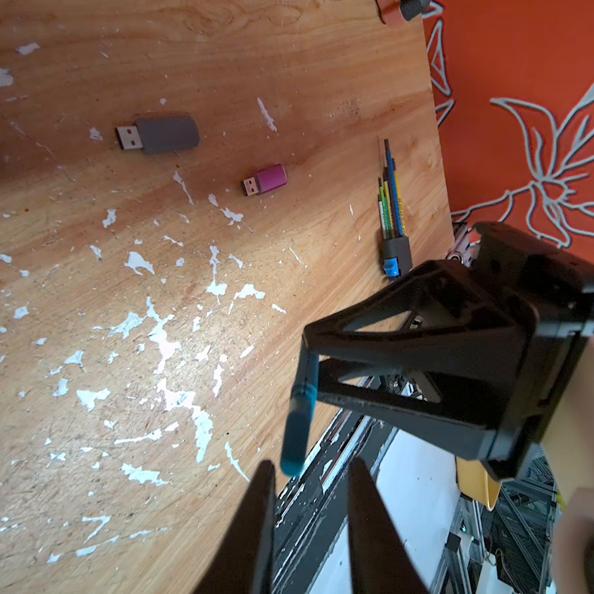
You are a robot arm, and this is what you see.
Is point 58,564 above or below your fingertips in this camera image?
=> Below
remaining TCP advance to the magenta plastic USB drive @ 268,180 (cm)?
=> 22.1
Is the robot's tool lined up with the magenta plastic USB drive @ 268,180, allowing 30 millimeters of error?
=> No
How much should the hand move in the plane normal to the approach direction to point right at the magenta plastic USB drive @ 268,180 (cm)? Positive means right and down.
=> -3.6, -3.8
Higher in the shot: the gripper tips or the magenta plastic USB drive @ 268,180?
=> The magenta plastic USB drive @ 268,180
